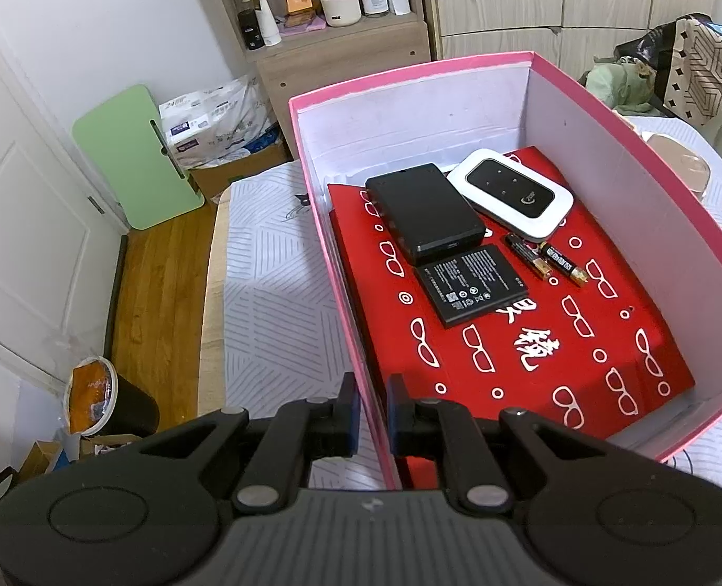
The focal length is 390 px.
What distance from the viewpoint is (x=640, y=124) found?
0.345 m

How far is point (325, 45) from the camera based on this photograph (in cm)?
84.0

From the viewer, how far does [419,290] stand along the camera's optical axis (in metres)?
0.256

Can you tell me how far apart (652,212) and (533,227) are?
9.2 centimetres

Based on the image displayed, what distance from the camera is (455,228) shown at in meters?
0.266

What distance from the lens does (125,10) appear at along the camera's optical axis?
0.825m

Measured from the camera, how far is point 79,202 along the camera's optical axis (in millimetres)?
1206

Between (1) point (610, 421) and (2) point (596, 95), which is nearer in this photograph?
(1) point (610, 421)

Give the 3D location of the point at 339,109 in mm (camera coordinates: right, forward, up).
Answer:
(-17, 273, 138)

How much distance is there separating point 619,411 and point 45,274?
4.674ft

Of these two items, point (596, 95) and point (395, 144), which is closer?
point (395, 144)

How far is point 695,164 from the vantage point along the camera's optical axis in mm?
252

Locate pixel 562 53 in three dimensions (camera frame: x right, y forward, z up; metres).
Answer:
(0.588, 0.877, 0.705)

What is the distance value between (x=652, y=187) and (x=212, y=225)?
4.739 feet

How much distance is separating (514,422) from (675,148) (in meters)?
0.362

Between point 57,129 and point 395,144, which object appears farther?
point 57,129

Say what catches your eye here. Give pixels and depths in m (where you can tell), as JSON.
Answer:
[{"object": "red printed case", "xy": [546, 345], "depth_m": 0.224}, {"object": "flat phone battery", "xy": [472, 285], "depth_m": 0.247}, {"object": "white patterned cloth", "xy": [278, 303], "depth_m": 0.295}, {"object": "white pocket router", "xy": [512, 194], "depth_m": 0.283}, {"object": "pink box", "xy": [708, 241]}, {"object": "black power bank", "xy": [422, 212], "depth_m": 0.279}]

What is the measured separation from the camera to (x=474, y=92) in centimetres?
28.2
